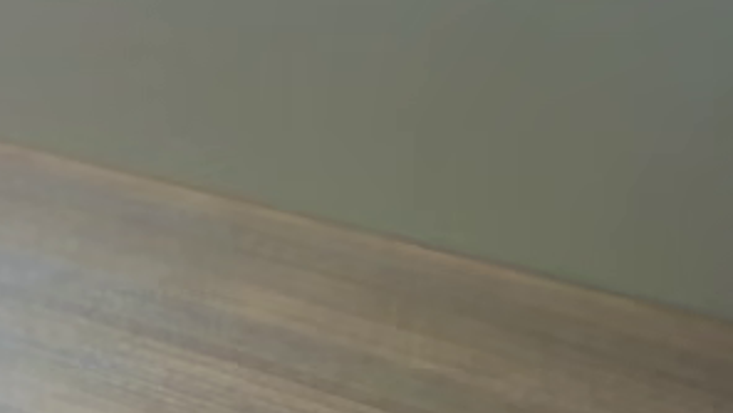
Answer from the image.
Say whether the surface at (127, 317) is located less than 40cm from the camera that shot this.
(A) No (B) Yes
(A)
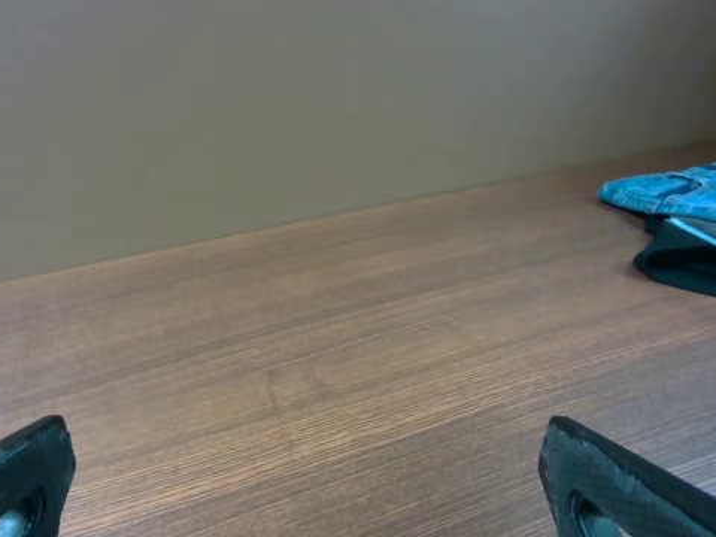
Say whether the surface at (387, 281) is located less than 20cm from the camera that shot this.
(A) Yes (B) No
(B)
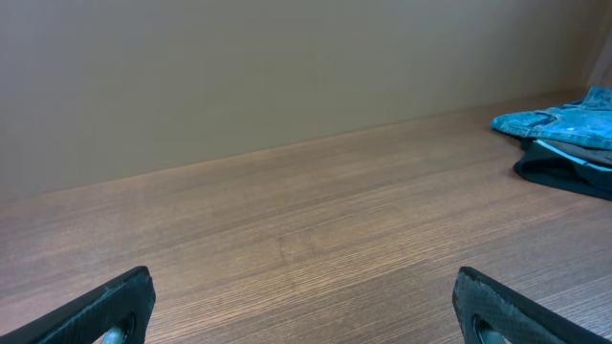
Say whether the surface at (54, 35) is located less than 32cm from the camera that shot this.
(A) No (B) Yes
(A)
